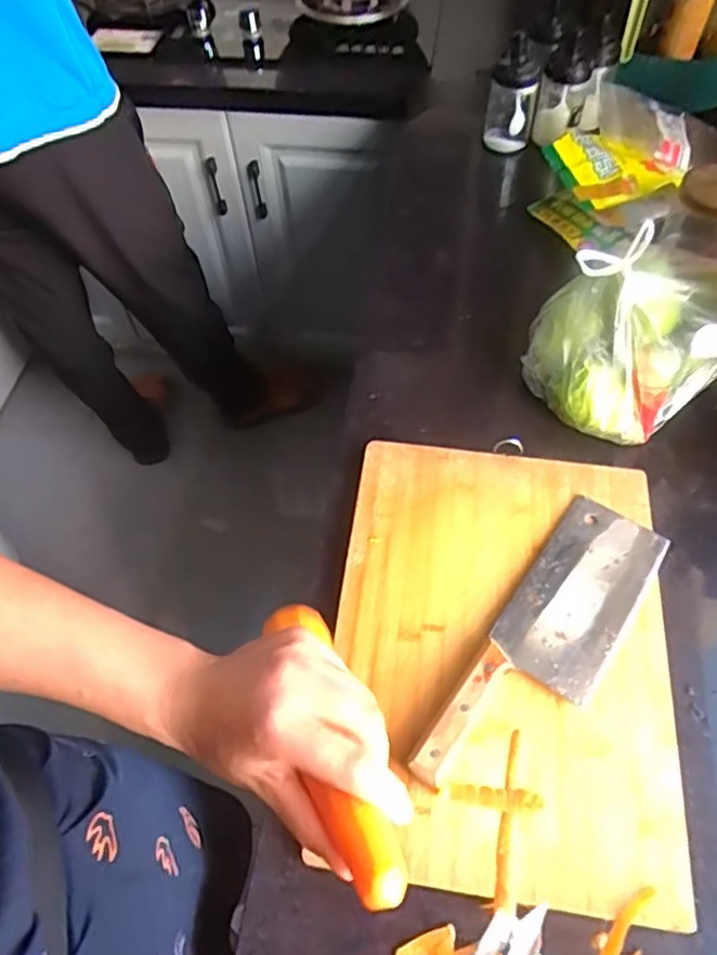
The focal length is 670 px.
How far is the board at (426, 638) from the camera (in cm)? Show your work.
Endpoints: (481, 452), (528, 904)
True size ≈ 38.0 cm
Size in pixels = √((528 − 481)² + (904 − 452)²) = 454 px
Depth = focal length × true size ÷ size in pixels = 670 × 38.0 ÷ 454 = 56.1 cm
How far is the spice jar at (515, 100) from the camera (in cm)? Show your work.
Endpoints: (522, 30), (503, 154)
True size ≈ 18.0 cm
Size in pixels = √((522 − 503)² + (154 − 30)²) = 125 px
Depth = focal length × true size ÷ size in pixels = 670 × 18.0 ÷ 125 = 96.5 cm
